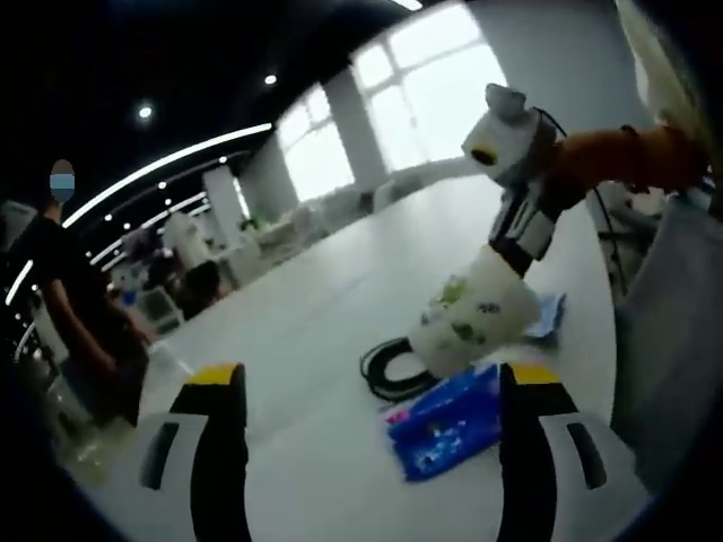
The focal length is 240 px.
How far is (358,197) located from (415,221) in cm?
186.0

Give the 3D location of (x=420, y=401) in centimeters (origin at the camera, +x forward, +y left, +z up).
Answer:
(21.9, -5.2, -14.3)

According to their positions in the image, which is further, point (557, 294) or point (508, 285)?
point (557, 294)

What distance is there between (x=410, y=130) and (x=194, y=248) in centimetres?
269.5

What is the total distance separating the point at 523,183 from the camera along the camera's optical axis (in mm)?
168

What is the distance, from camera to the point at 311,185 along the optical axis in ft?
13.297

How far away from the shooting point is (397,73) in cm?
208.2

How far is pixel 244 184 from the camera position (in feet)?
19.230

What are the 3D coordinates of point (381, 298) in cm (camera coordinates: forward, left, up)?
(50.0, -2.1, -7.0)

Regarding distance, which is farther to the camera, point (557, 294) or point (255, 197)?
point (255, 197)

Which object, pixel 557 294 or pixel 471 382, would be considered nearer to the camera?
pixel 471 382

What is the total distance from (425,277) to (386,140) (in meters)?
2.672

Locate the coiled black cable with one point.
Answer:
(383,367)

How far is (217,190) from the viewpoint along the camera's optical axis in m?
4.543

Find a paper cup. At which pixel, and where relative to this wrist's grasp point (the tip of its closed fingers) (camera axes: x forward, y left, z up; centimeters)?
(471, 328), offset (0.7, -6.2, 1.3)

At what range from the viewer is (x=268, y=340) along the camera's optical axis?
1.562ft

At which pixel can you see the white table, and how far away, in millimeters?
[305, 328], 482 millimeters

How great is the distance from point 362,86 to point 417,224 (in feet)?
8.454

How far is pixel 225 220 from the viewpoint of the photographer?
4712mm

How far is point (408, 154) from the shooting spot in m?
2.598
